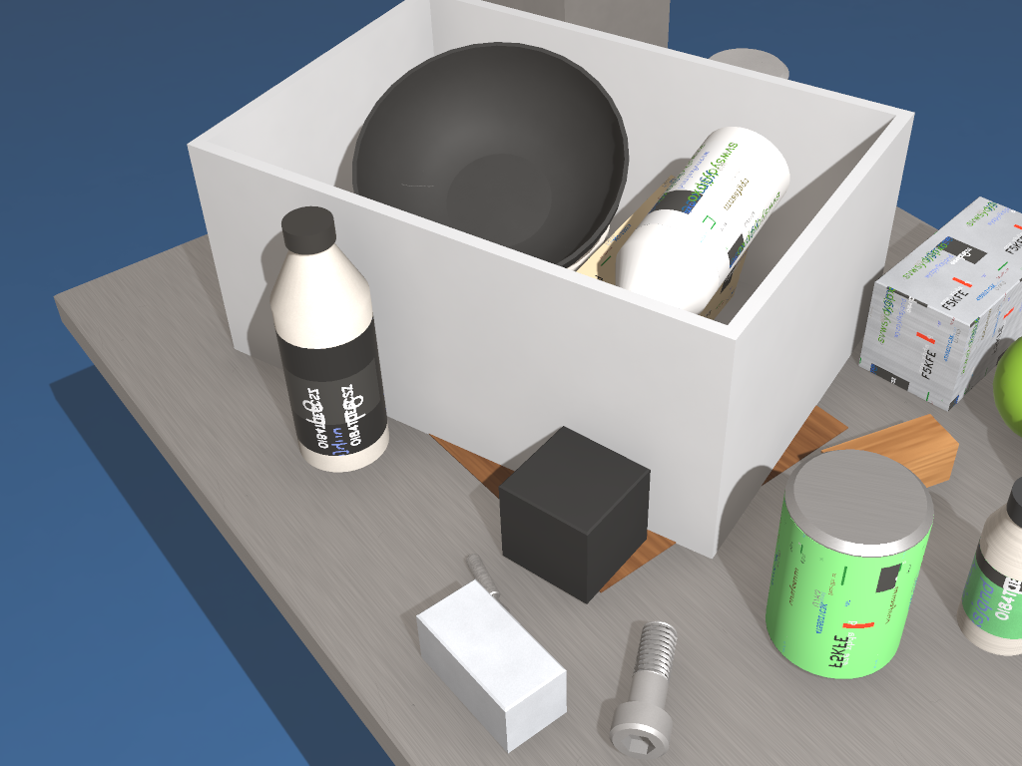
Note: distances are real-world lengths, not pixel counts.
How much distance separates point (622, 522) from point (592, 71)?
1.171ft

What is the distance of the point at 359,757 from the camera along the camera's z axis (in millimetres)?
1388

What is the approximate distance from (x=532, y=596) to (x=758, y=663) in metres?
0.133

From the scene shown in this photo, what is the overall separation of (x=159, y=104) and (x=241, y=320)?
5.606 ft

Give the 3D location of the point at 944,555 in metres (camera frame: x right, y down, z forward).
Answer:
(0.257, 0.102, 0.762)

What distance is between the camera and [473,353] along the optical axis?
2.548 feet

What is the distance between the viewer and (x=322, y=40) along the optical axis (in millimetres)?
2636

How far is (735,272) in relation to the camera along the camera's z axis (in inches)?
36.01

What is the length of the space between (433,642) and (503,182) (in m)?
0.351

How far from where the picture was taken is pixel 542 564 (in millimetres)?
747

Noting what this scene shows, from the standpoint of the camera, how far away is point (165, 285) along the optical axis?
98.6cm

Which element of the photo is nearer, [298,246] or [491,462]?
[298,246]

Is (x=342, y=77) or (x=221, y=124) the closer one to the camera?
(x=221, y=124)

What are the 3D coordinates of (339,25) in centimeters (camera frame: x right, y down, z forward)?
(-35.7, -74.7, 268.4)

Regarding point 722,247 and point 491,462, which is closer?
point 722,247

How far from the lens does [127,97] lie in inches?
97.92

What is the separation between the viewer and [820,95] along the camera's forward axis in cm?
83.2
